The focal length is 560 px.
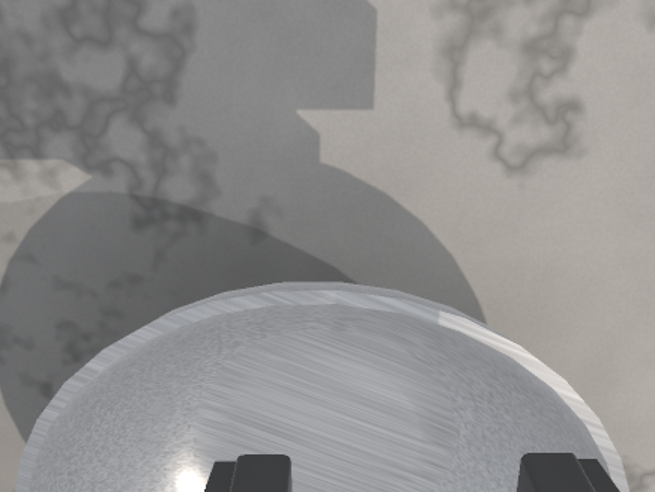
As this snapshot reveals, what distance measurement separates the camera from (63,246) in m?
0.151

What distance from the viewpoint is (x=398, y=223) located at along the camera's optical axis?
0.478 feet

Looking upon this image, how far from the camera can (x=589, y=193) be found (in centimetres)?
14.1

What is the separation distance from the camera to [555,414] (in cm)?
13.3

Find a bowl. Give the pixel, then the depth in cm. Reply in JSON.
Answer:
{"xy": [323, 396], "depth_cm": 16.4}

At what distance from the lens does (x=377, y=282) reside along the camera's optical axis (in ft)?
0.502

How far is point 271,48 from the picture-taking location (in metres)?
0.129

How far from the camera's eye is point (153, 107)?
13.5cm

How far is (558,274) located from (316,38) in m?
0.088

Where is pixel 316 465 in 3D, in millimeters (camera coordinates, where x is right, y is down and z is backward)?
(-3, 67, -175)

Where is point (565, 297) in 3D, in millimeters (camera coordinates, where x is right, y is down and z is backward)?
(64, 14, -153)

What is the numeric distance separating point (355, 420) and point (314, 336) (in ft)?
0.103

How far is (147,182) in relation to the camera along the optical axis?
143 mm
